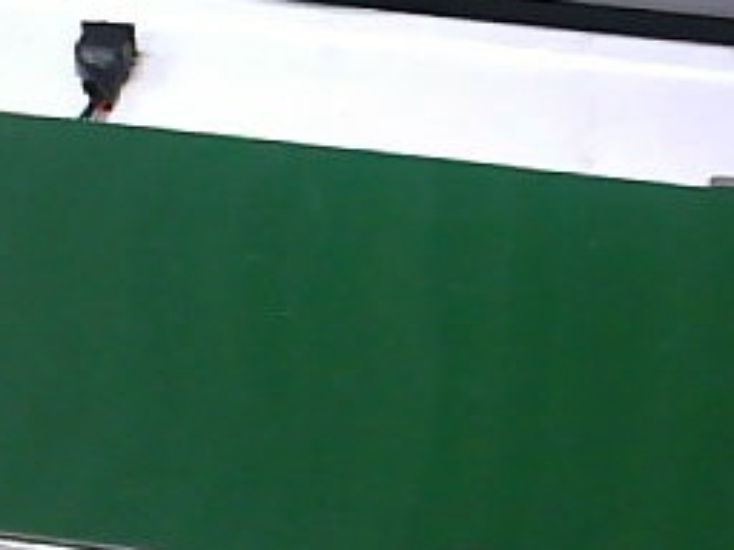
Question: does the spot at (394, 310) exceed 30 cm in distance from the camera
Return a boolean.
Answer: true

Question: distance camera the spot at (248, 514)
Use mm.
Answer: 329 mm

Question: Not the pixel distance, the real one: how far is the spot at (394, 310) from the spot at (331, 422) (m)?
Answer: 0.041 m

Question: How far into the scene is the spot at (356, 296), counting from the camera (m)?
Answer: 0.379 m

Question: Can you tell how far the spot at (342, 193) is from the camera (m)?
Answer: 0.407 m

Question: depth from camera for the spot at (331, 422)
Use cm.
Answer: 34.8 cm

